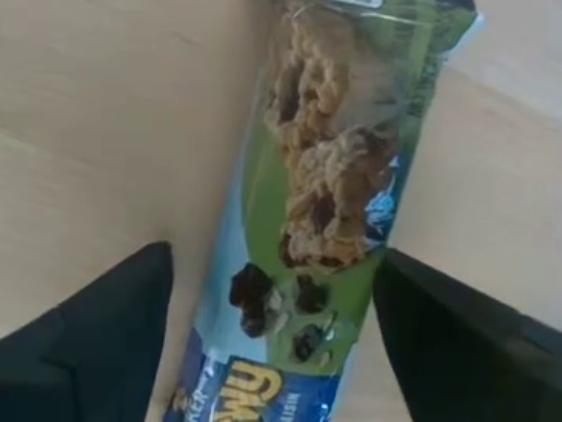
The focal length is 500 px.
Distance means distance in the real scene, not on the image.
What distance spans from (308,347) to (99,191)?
5.1 cm

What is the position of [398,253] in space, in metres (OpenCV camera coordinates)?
(0.022, 0.008, 0.100)

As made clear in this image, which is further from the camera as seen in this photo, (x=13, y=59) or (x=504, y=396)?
(x=13, y=59)

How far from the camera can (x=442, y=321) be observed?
0.079m

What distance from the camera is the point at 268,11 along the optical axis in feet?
0.316

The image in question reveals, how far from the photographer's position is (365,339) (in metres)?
0.122

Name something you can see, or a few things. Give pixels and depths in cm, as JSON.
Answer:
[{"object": "blue-green bar", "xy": [325, 202], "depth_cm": 8.7}]

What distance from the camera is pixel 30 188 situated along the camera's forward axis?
0.312ft

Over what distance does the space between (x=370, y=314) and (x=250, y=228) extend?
0.046m

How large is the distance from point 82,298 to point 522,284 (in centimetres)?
10.2

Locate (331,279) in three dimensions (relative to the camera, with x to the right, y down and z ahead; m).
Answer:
(0.009, 0.012, 0.091)

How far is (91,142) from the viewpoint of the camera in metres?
0.095

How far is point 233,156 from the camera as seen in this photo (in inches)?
4.03

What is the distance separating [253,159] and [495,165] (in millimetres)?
59

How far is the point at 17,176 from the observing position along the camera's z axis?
94mm

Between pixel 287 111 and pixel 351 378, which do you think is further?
pixel 351 378

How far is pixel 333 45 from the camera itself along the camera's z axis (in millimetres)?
83

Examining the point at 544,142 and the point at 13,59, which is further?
the point at 544,142
